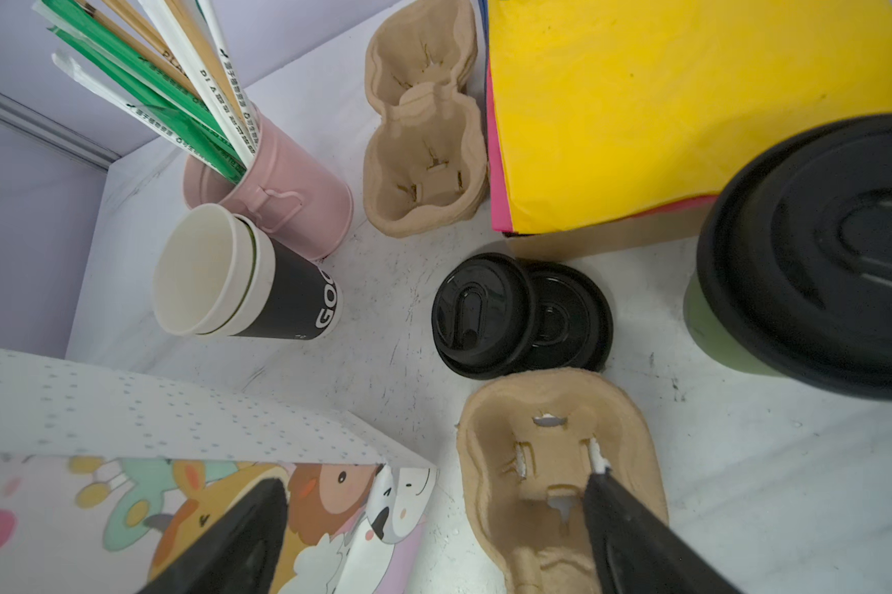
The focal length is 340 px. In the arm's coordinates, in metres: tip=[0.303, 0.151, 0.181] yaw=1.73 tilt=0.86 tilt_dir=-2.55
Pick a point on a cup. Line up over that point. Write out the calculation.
Cup: at (818, 254)
Going straight down, the gripper lands at: (538, 448)
Offset right in the picture ≈ 0.111 m
Offset up in the picture ≈ 0.066 m
Picture right, in the arm's axes = (cos(yaw), sin(yaw)) = (cos(1.73), sin(1.73)) = (-0.159, 0.987)
Picture up, in the arm's axes = (-sin(yaw), cos(yaw)) = (-0.987, -0.159)
Move = offset right × picture right + offset up × picture up = 0.111 × (-0.159, 0.987) + 0.066 × (-0.987, -0.159) = (-0.083, 0.099) m
New position = tip + move = (0.303, 0.151) + (-0.083, 0.099) = (0.220, 0.250) m
Length of the move = √((-0.083)² + 0.099²) = 0.129 m
Lined up to begin with (within 0.02 m)? 0.129 ≥ 0.02, so no
